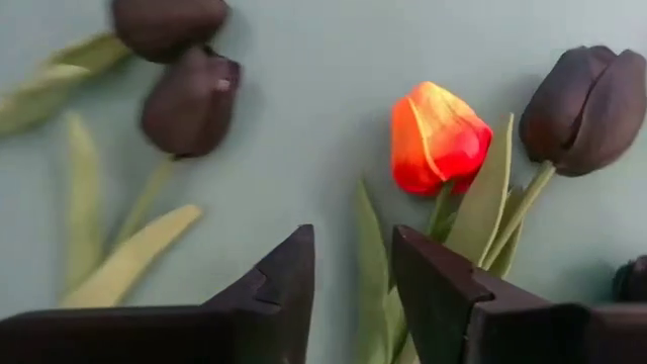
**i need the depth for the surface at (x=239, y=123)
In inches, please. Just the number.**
5.8

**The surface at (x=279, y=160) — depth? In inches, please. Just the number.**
5.7

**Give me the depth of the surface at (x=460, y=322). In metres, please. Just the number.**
0.064

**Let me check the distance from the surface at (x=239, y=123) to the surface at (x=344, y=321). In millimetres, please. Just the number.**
97

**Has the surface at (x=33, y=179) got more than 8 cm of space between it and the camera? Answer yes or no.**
yes

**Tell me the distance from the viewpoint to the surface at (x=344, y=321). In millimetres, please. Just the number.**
135

